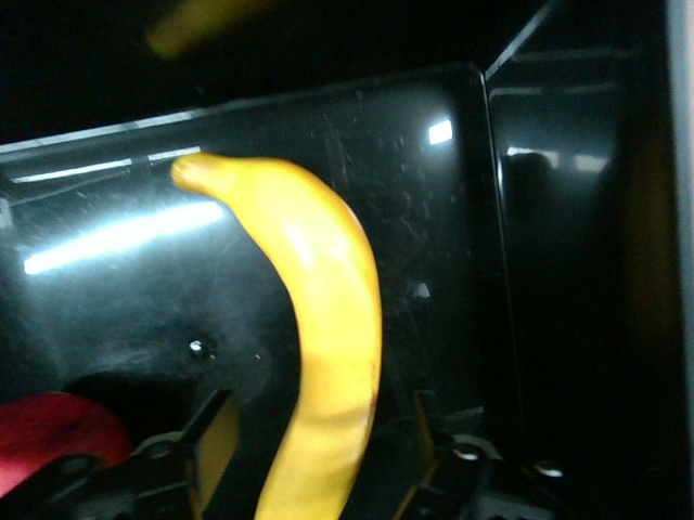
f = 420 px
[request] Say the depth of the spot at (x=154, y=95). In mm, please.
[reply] Approximately 166 millimetres
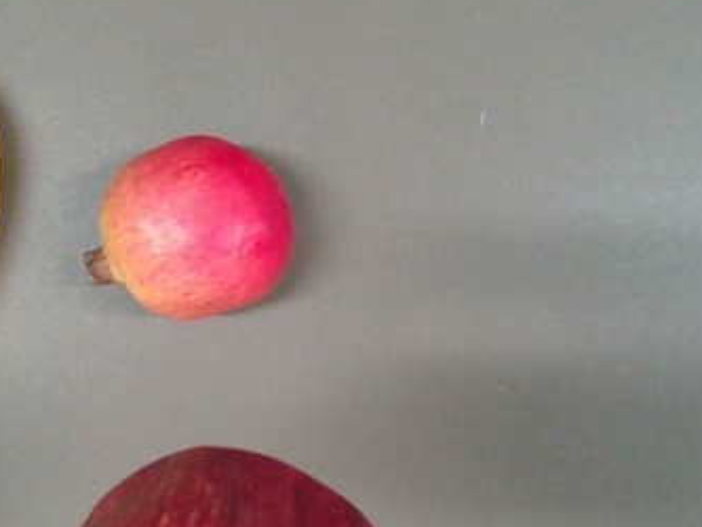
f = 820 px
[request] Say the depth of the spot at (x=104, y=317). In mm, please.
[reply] Approximately 377 millimetres
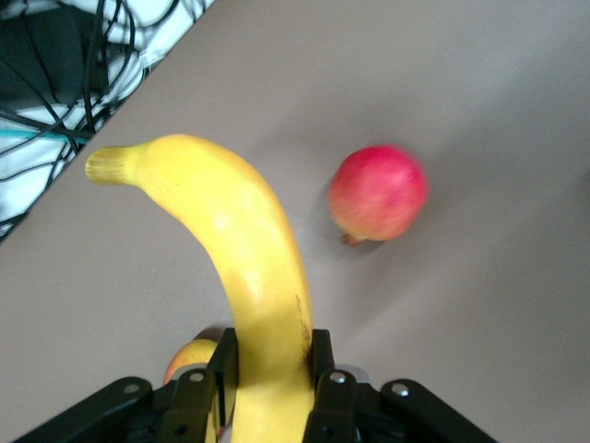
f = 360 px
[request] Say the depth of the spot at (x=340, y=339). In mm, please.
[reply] Approximately 348 millimetres
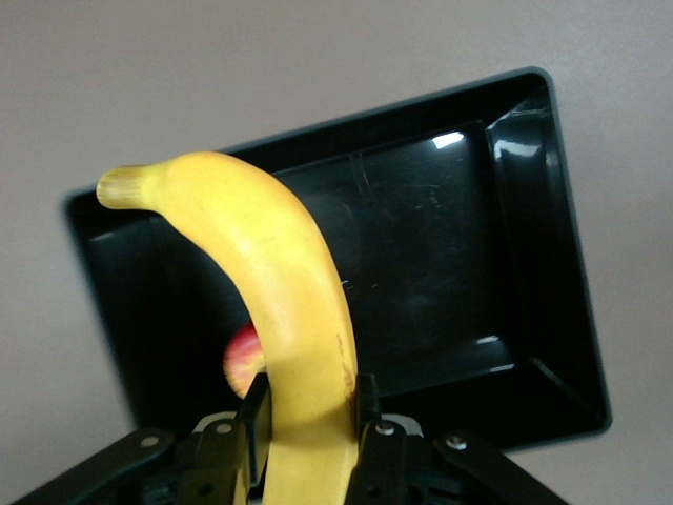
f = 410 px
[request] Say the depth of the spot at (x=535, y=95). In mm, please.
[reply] Approximately 261 millimetres
